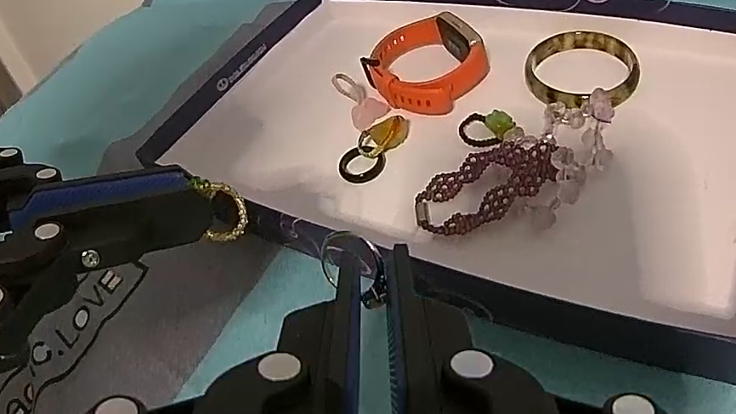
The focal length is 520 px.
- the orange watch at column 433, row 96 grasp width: 6.1 centimetres
